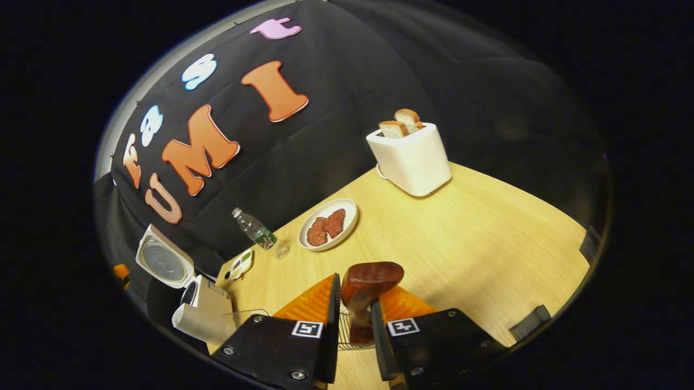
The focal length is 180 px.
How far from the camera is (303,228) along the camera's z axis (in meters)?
0.536

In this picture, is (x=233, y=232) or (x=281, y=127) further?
(x=233, y=232)

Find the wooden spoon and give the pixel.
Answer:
[371, 276]

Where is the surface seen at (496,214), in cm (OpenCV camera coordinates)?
(26.7, 3.3, 22.5)

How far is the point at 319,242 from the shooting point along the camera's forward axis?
1.458ft

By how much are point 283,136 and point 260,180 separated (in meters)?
0.214

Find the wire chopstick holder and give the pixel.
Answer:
(344, 336)

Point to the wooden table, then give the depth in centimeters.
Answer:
[477,233], 23.0 centimeters

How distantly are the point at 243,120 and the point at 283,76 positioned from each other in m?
0.239

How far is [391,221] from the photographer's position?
38.5cm

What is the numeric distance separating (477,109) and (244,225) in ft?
2.888

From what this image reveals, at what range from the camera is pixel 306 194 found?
0.687 metres

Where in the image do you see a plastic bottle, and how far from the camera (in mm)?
(255, 230), 451 mm

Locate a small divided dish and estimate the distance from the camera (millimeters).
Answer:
(242, 264), 583 millimeters

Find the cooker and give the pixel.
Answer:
[203, 316]

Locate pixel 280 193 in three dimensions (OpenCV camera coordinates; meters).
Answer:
(-0.275, -0.022, 0.658)

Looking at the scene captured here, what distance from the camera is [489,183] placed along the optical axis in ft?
0.938

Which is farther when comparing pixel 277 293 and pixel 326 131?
pixel 326 131

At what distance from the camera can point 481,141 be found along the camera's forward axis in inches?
19.06

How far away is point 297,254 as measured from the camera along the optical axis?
47.6 cm

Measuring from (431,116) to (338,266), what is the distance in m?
0.736

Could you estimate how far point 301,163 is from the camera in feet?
2.053

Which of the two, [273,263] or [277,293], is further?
[273,263]
